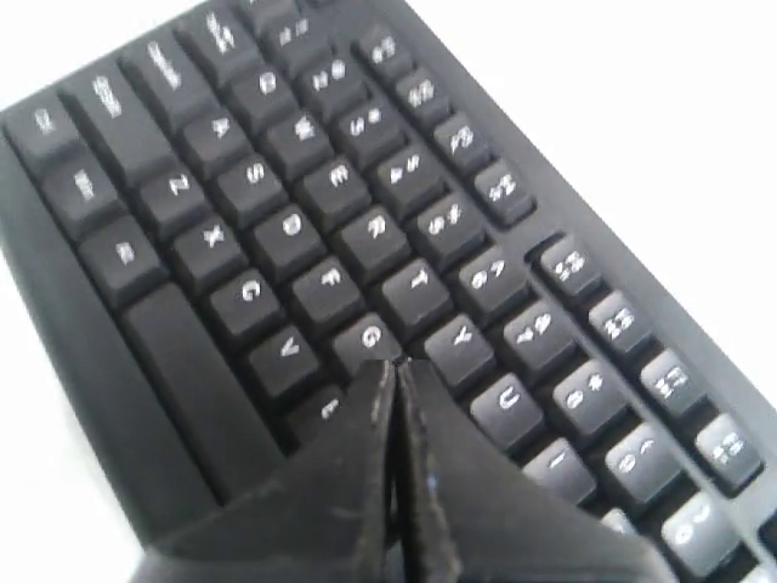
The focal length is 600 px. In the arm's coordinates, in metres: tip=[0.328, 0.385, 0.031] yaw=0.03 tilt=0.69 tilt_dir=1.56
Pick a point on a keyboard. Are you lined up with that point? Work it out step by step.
Keyboard: pixel (273, 194)
Going straight down, the gripper lands at: (387, 443)
Offset right in the picture ≈ -0.032 m
Offset up in the picture ≈ 0.066 m
Picture right, in the arm's axes = (cos(yaw), sin(yaw)) = (cos(0.03), sin(0.03)) = (1.000, 0.030)
Picture up, in the arm's axes = (-sin(yaw), cos(yaw)) = (-0.030, 1.000)
Move = offset right × picture right + offset up × picture up = -0.032 × (1.000, 0.030) + 0.066 × (-0.030, 1.000) = (-0.034, 0.065) m
Target = tip + move = (0.328, 0.385) + (-0.034, 0.065) = (0.294, 0.450) m
Length of the move = √((-0.034)² + 0.065²) = 0.073 m
Lined up (within 0.02 m)? 0.073 ≥ 0.02, so no
